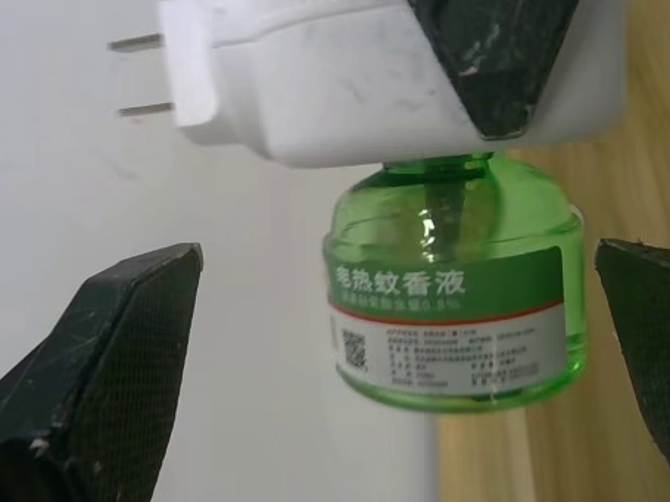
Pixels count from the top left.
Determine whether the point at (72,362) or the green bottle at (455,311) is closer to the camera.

the point at (72,362)

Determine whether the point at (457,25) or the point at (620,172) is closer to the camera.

the point at (457,25)

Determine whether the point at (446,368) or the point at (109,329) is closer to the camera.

the point at (109,329)

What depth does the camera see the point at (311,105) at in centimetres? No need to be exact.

approx. 8 centimeters

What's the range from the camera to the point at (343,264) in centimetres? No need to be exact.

approx. 9 centimeters

